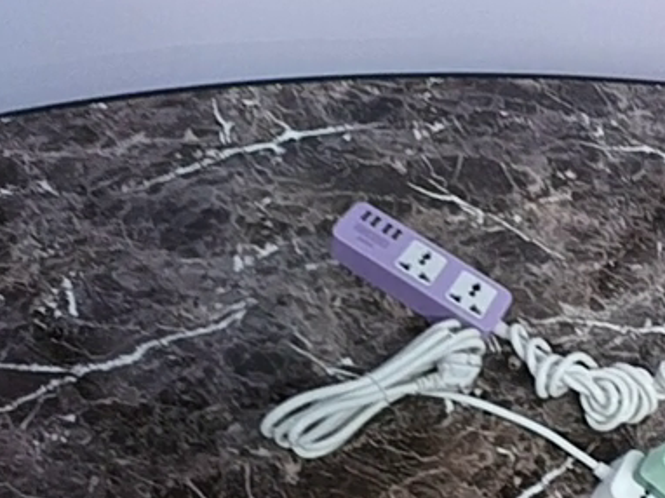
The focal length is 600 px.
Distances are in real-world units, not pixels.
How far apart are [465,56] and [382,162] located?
0.753ft

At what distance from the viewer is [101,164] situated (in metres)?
0.564

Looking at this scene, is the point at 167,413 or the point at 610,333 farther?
the point at 610,333

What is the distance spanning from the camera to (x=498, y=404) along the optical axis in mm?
455

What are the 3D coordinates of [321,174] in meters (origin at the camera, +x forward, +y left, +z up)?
(0.583, 0.011, 0.072)

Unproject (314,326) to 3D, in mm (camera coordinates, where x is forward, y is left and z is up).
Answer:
(483, 15, -63)

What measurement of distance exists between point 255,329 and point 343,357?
0.245 feet

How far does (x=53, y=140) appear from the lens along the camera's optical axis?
1.899 ft

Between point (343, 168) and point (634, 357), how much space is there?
13.19 inches

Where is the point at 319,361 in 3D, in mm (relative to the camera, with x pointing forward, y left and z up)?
(464, 11, -88)

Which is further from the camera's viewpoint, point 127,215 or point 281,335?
point 127,215

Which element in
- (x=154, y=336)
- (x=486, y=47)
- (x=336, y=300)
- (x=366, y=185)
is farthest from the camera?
(x=486, y=47)

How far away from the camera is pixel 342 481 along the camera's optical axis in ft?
1.340

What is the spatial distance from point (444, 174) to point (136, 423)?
0.380 metres

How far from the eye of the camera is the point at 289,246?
1.733 feet

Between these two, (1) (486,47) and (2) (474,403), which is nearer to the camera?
(2) (474,403)

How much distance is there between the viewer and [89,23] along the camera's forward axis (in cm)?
57.0

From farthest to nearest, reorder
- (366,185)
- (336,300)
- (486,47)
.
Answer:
(486,47)
(366,185)
(336,300)

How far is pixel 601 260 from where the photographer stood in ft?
1.837

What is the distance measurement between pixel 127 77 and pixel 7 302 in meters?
0.298

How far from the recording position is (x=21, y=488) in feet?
1.232

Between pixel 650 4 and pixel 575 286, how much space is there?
45.2 cm

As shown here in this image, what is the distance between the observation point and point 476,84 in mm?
705
